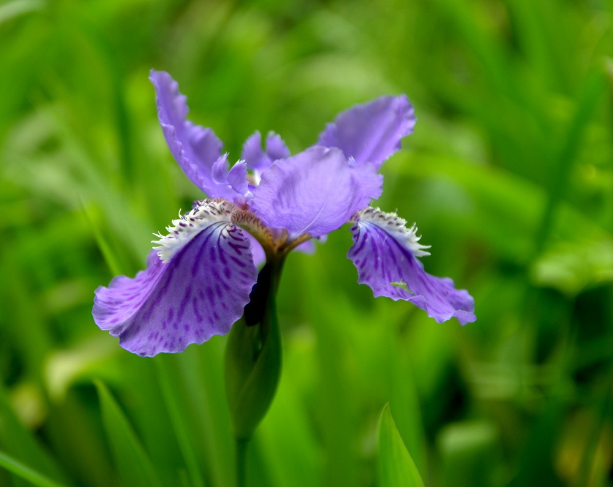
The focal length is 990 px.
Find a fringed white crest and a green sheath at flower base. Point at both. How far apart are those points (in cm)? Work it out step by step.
Fringed white crest: pixel (192, 226), depth ≈ 25.5 cm
Green sheath at flower base: pixel (254, 359), depth ≈ 26.3 cm
Gap across the image ≈ 3.8 cm
Depth gap = 26.3 − 25.5 = 0.8 cm
Straight-line distance = √(gap across the image² + depth gap²) = √(3.8² + 0.8²) = 3.9 cm
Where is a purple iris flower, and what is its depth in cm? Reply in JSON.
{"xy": [270, 227], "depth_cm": 25.2}
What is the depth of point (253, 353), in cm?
26.2
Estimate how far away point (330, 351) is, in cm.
37.3
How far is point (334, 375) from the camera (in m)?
0.371
